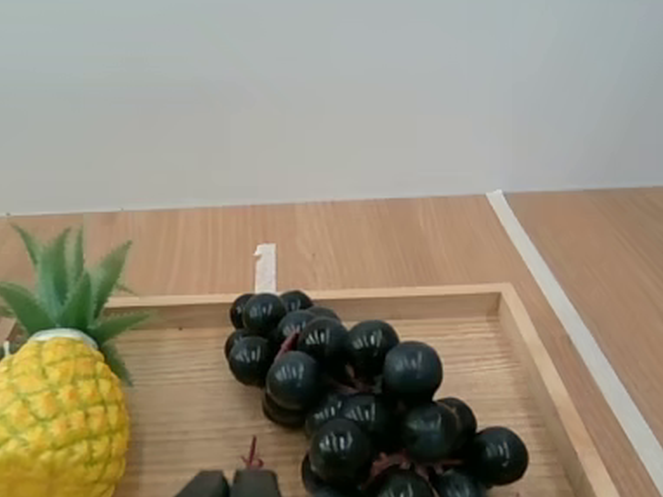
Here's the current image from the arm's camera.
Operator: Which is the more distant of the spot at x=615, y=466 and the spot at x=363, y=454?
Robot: spot at x=615, y=466
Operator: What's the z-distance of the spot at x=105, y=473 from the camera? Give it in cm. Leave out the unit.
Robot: 22.6
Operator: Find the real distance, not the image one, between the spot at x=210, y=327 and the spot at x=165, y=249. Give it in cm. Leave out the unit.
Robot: 10.8
